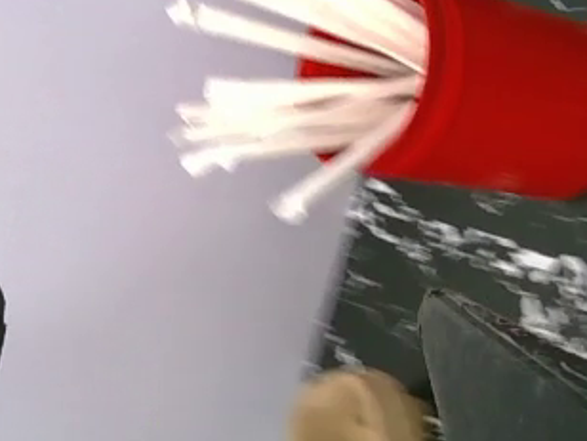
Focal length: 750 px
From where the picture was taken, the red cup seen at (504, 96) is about 0.37 m away.
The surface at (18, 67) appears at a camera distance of 0.44 m.
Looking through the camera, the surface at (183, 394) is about 0.59 m away.
